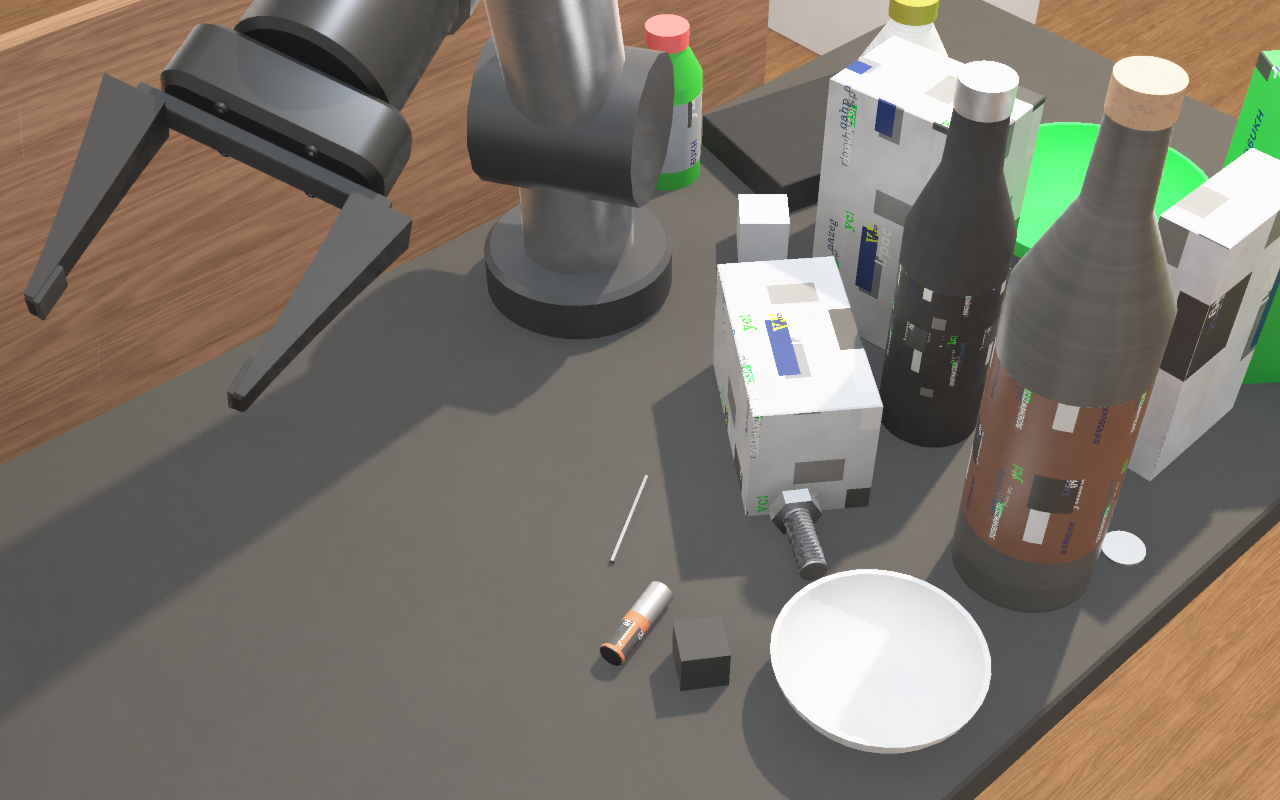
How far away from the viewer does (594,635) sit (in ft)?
2.531

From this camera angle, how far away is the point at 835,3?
2.600m

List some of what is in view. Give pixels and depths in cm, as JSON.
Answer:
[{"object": "bottle", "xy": [1074, 363], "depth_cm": 66.2}, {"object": "coin", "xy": [1123, 548], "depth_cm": 81.1}]

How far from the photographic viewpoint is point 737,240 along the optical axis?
3.304 feet

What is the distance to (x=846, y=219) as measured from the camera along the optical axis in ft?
2.930

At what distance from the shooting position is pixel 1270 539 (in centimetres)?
185.0

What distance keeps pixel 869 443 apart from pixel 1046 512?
0.110 m

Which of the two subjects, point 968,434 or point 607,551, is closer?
point 607,551

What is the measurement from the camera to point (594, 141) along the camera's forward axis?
2.784 ft

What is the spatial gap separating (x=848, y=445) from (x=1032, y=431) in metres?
0.125

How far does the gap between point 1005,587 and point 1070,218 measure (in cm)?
21.6

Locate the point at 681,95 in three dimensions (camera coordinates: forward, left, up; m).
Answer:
(1.007, -0.028, 0.207)

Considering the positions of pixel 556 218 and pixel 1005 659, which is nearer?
pixel 1005 659

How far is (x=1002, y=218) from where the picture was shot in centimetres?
77.2

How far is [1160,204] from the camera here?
1020 mm

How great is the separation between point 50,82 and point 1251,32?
237.3 centimetres

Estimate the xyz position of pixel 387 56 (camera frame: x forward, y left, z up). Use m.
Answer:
(0.518, 0.088, 0.120)

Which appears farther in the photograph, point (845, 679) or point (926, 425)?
point (926, 425)
